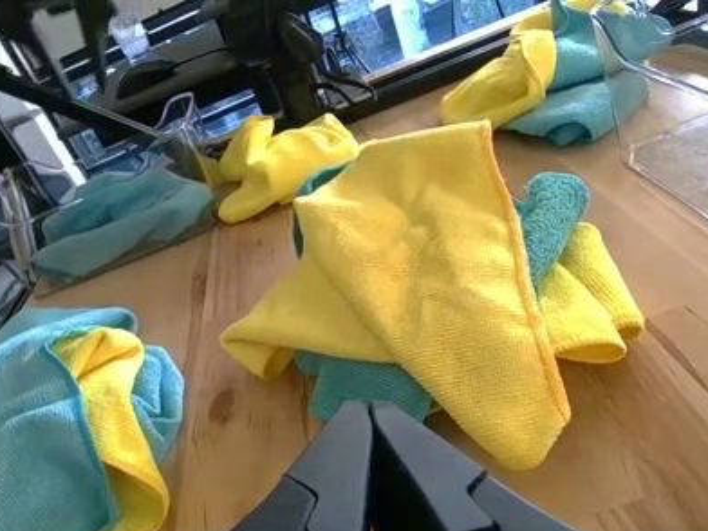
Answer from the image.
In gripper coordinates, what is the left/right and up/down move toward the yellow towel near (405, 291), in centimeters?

3.1 cm to the right, 3.0 cm down.

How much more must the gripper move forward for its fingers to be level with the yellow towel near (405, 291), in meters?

0.182 m.

